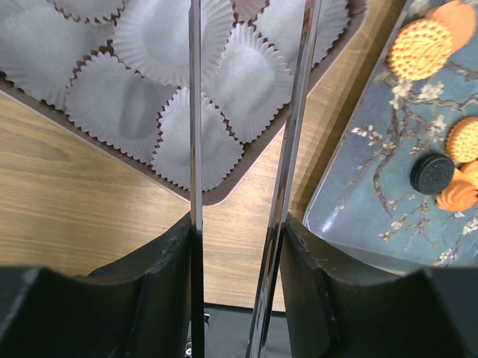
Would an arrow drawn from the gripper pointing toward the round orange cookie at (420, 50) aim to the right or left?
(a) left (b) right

(b) right

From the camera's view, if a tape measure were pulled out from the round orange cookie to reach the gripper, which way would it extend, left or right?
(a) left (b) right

(a) left

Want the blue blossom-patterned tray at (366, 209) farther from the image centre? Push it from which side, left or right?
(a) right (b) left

(b) left

